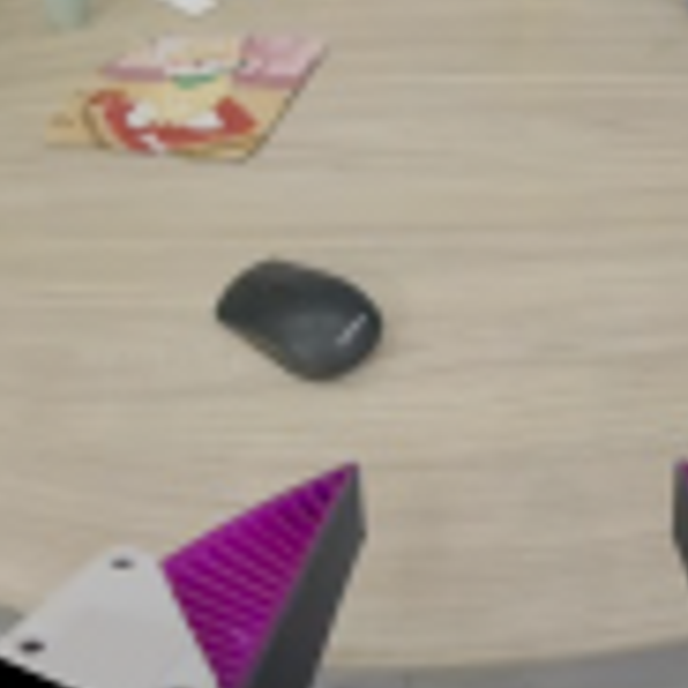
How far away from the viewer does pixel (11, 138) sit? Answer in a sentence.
Along the camera's viewing axis, pixel (11, 138) is 59.4 cm out.

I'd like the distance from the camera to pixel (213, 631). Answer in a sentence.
From where the picture was taken, pixel (213, 631) is about 9.9 cm away.

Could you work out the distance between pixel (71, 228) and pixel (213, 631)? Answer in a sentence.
The real-world distance between pixel (71, 228) and pixel (213, 631) is approximately 45.9 cm.

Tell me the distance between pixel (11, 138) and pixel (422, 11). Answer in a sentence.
Pixel (11, 138) and pixel (422, 11) are 47.3 cm apart.

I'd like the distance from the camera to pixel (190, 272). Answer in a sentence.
Along the camera's viewing axis, pixel (190, 272) is 44.4 cm out.

